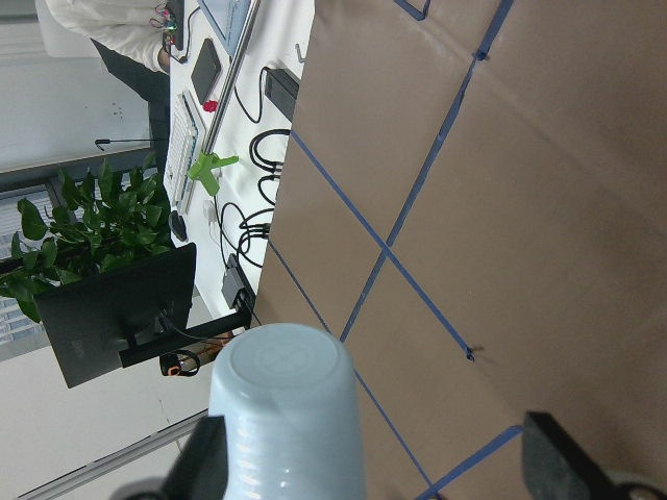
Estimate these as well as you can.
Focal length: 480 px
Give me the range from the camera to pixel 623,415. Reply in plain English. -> Roughly 0.388 meters.
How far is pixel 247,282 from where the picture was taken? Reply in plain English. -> The depth is 1.198 meters.
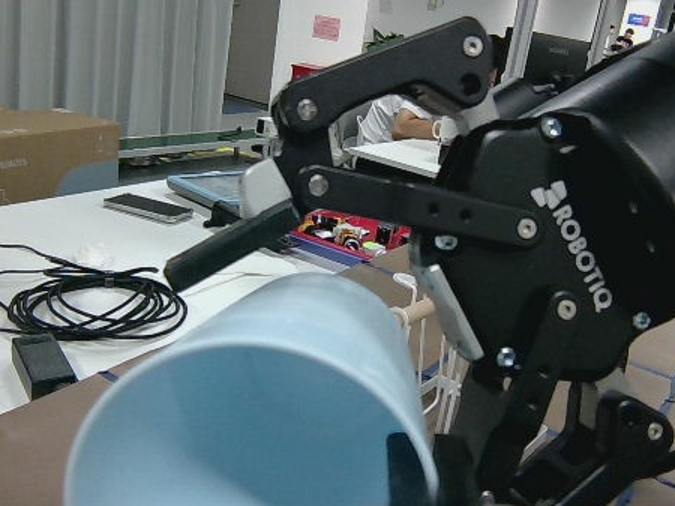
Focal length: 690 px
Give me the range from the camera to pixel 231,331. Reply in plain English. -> Roughly 0.156 meters.
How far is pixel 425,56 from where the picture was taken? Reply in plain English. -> The depth is 0.181 meters.
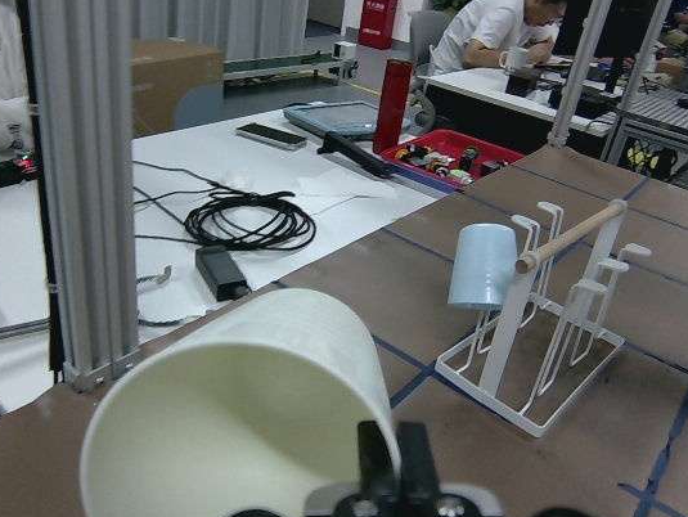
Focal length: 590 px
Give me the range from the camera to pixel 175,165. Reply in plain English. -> Roughly 1.236 meters.
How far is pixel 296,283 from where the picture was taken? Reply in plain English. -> The depth is 0.773 meters.
